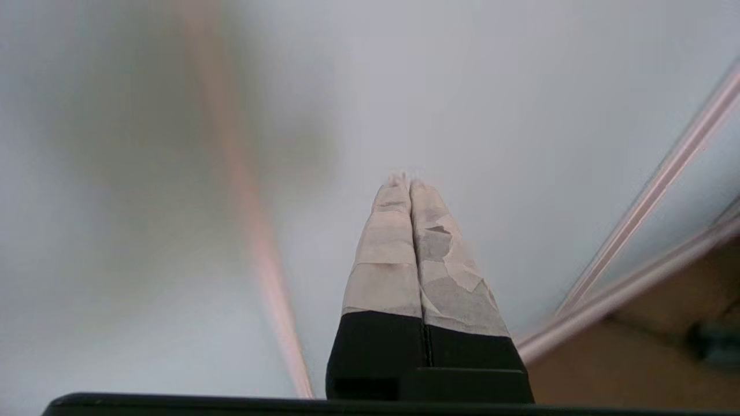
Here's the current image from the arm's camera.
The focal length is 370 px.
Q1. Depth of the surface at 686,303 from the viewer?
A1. Estimated at 103.2 centimeters.

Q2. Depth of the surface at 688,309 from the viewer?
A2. Estimated at 101.7 centimeters.

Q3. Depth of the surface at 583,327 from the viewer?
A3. Estimated at 97.3 centimeters.

